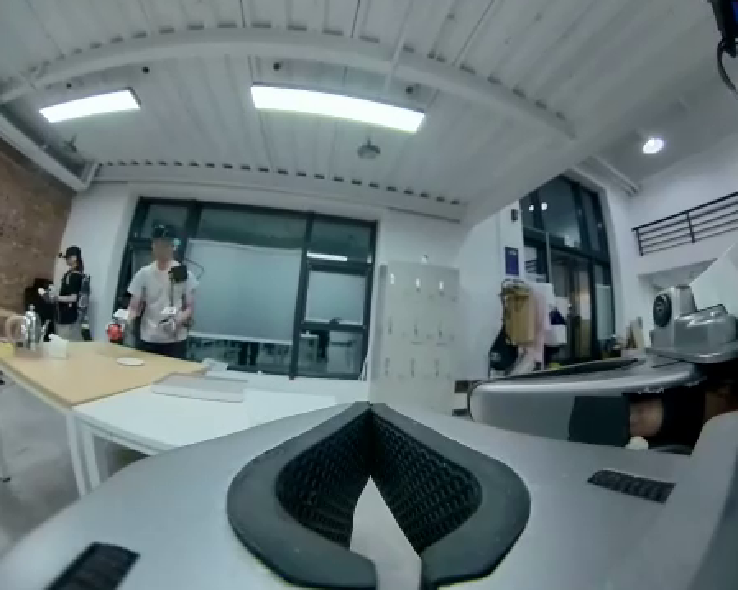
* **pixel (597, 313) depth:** 448 cm
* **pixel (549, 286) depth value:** 321 cm
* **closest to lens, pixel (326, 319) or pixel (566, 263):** pixel (326, 319)
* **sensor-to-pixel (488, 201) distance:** 290 cm
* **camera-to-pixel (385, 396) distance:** 255 cm
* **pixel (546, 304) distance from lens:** 297 cm
